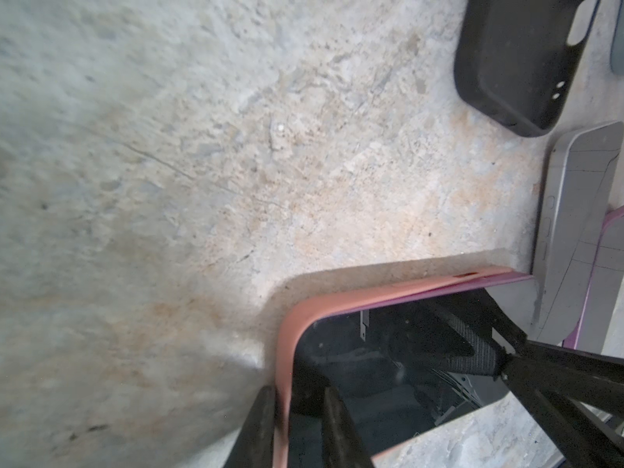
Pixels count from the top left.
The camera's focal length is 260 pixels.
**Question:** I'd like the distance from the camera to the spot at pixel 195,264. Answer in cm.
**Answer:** Roughly 7.3 centimeters.

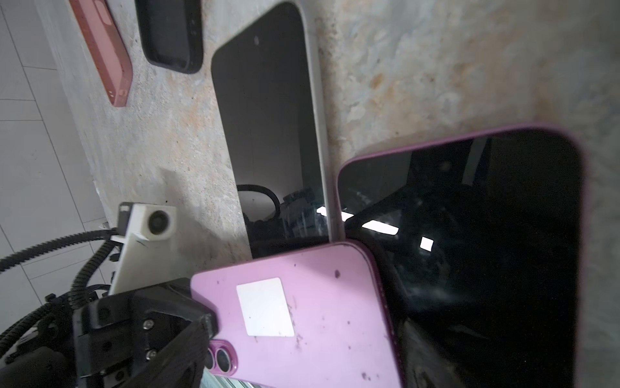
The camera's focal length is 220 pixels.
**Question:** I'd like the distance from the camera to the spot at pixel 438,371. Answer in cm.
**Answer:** Roughly 6.7 centimeters.

